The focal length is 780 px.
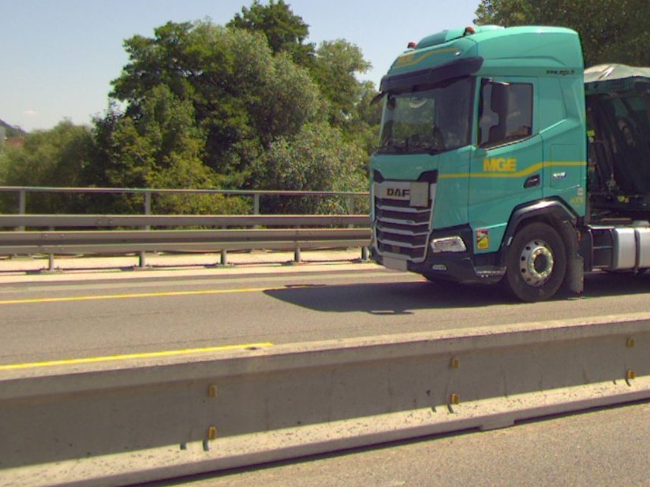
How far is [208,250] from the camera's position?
14.3m

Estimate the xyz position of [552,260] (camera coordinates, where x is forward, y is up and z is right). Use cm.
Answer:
(1040, -23, 311)

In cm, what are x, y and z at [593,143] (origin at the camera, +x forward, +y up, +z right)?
(1043, 134, 374)

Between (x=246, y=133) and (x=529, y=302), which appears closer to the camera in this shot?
(x=529, y=302)

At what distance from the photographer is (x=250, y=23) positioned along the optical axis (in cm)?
6358

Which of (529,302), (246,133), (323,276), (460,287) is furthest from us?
(246,133)

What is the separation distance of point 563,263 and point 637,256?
144 centimetres

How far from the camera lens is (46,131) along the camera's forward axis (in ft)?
176

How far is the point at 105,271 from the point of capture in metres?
11.9

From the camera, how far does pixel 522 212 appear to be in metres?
10.1

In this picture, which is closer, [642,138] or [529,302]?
[529,302]

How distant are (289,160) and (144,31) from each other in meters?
12.7

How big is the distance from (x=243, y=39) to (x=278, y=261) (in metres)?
41.4

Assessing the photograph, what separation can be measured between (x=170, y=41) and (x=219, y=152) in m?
7.76

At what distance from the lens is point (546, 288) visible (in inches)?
406

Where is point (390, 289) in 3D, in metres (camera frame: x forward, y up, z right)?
(10.83, -0.61, 0.92)

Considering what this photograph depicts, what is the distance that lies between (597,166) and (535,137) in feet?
4.05

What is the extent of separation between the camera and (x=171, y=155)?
48855mm

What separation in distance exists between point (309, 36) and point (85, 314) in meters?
57.6

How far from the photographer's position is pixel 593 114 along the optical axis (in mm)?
10418

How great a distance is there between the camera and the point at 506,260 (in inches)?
399

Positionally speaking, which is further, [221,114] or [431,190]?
[221,114]

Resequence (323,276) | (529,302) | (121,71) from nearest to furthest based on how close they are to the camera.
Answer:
(529,302)
(323,276)
(121,71)
